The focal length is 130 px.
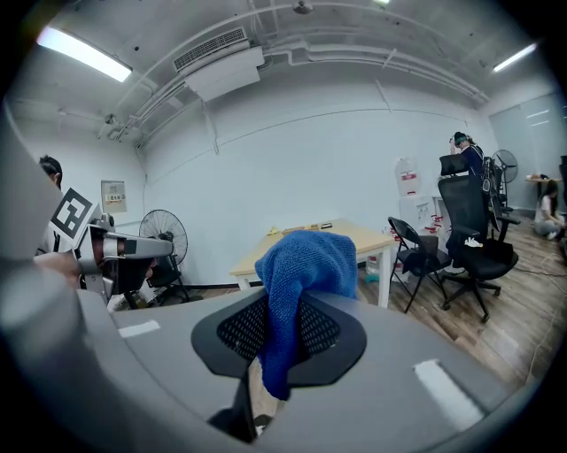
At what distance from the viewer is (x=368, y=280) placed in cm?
136.6

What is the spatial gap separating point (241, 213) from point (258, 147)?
91.1 centimetres

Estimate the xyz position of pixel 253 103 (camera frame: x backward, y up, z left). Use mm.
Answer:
(-1536, 1717, 428)

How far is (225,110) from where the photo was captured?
159.2 centimetres

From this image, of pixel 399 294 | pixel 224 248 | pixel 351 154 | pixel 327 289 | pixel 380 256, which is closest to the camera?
pixel 327 289

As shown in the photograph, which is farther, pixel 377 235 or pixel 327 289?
pixel 377 235

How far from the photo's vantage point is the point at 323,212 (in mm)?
1625

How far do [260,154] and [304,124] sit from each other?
70.6cm

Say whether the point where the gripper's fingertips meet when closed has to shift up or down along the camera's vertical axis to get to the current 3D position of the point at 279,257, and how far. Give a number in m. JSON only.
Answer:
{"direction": "up", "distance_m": 0.029}

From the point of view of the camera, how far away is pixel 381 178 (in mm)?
1479

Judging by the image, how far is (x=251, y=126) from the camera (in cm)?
158.3

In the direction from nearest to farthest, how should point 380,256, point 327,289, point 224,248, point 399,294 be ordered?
point 327,289 → point 380,256 → point 399,294 → point 224,248

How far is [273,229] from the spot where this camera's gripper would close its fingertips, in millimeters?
1568

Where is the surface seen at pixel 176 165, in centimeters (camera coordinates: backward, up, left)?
(-178.9, 96.5, 178.4)

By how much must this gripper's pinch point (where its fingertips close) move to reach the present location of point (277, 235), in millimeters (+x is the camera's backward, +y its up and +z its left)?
(-1398, -97, 58)

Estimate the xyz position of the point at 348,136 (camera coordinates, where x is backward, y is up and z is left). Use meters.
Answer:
(-1.461, 1.115, -0.843)

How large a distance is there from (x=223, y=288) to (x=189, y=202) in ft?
4.88

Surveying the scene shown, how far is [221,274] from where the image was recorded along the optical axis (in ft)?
6.28

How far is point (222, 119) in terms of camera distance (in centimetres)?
161.6

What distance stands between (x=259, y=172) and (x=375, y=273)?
6.340 feet

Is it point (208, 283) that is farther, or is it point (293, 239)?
point (208, 283)

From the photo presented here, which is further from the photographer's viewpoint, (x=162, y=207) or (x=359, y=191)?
(x=162, y=207)

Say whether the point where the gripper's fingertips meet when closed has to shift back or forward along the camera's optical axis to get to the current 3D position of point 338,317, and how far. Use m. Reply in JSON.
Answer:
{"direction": "back", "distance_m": 0.047}

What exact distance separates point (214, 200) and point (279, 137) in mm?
1230

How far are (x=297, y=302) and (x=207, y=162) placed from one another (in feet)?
7.18

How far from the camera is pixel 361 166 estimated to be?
1.50m

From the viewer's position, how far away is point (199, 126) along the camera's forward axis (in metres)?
1.66
